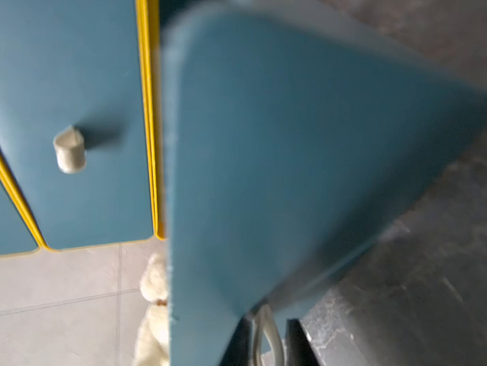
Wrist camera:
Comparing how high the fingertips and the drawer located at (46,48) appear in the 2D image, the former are lower.
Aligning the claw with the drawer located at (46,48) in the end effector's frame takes 98 mm to the left and 97 mm up.
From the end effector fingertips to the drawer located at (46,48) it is 148 mm.
